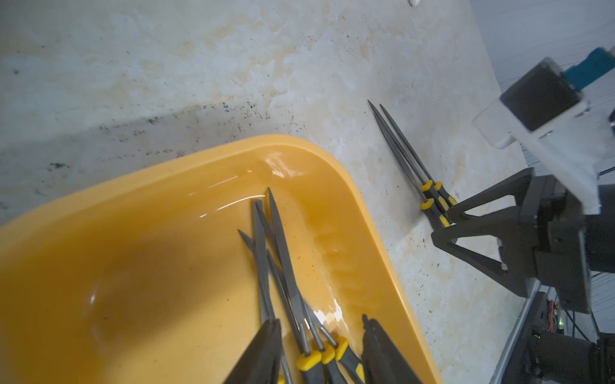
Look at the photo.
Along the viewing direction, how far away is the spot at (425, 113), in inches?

Looks like 12 in.

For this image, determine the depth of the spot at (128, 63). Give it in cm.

Roughly 14 cm.

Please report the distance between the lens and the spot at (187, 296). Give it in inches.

Maybe 5 in.

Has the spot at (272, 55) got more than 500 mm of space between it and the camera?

no

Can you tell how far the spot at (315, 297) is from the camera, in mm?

The spot at (315, 297) sits about 169 mm away.

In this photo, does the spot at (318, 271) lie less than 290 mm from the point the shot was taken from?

yes

